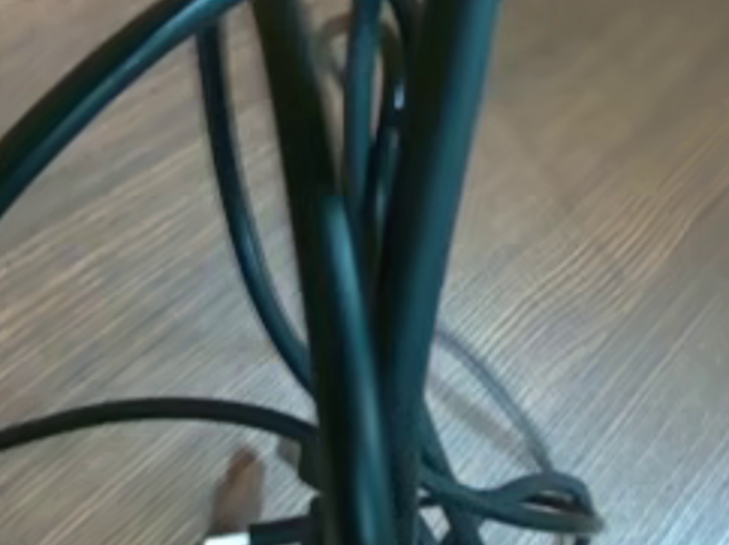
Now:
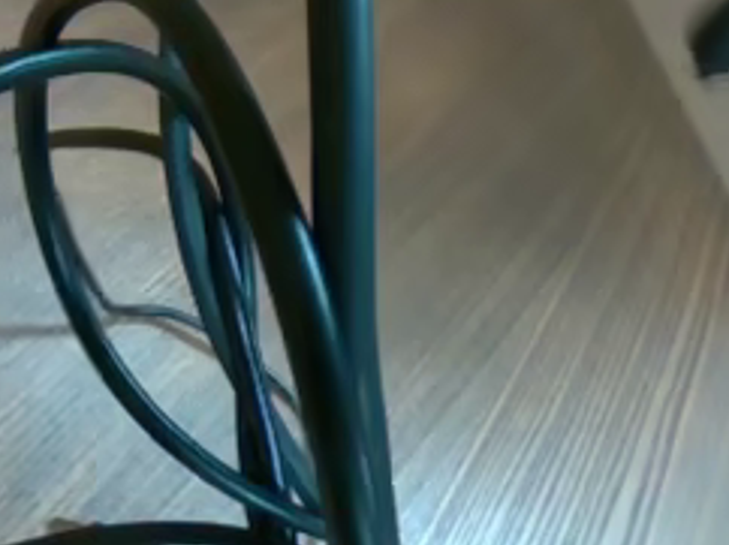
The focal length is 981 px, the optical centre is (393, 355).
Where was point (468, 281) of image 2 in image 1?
out of view
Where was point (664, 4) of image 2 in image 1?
out of view
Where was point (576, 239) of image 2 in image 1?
out of view
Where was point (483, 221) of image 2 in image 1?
out of view
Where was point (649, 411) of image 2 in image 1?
out of view
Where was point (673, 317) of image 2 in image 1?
out of view
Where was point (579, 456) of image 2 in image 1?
out of view
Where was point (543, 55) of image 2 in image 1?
out of view
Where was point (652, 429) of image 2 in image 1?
out of view
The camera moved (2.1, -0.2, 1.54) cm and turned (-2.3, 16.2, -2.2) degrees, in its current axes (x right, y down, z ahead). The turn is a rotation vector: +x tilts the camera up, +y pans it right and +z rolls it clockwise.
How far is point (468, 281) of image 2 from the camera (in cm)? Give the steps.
Same point in image 1: out of view, so can't triangulate
Estimated depth ≈ 48.5 cm
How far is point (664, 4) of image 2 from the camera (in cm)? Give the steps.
Same point in image 1: out of view, so can't triangulate
Estimated depth ≈ 74.2 cm
